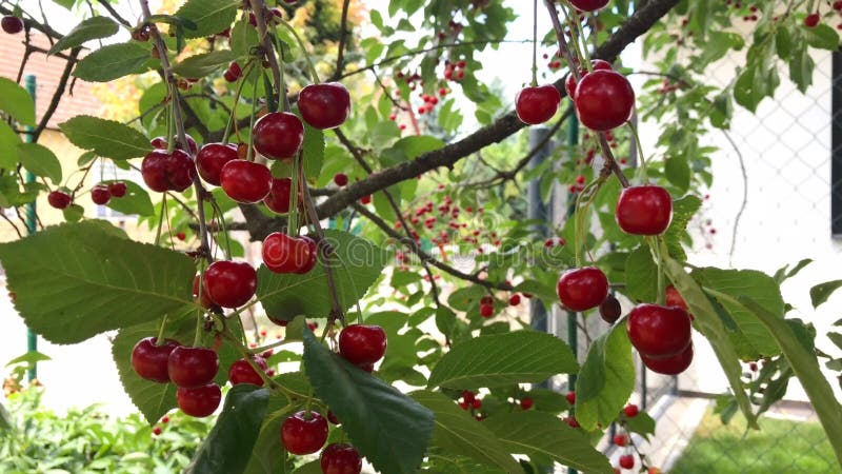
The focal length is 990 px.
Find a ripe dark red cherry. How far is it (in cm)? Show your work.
Position in the image: (659, 330)
Endpoints: (626, 324), (690, 335)
Size in pixels = sqrt((690 - 626)^2 + (335 - 324)^2) = 65 px
Real size: about 2.1 cm
Depth = focal length * real size / size in pixels = 990 * 2.1 / 65 = 32.0 cm
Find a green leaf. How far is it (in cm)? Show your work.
Position in the image: (710, 332)
Endpoints: (670, 258), (757, 427)
Size in pixels = sqrt((757 - 670)^2 + (427 - 258)^2) = 190 px
Real size: about 5.4 cm
Depth = focal length * real size / size in pixels = 990 * 5.4 / 190 = 28.1 cm
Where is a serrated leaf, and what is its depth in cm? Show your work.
Position in the image: (503, 360)
Endpoints: (429, 374), (572, 352)
Size in pixels = sqrt((572 - 429)^2 + (374 - 352)^2) = 145 px
Real size: about 5.5 cm
Depth = focal length * real size / size in pixels = 990 * 5.5 / 145 = 37.6 cm
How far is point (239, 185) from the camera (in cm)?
35.5
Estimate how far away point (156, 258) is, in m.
0.321
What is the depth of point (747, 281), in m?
0.374
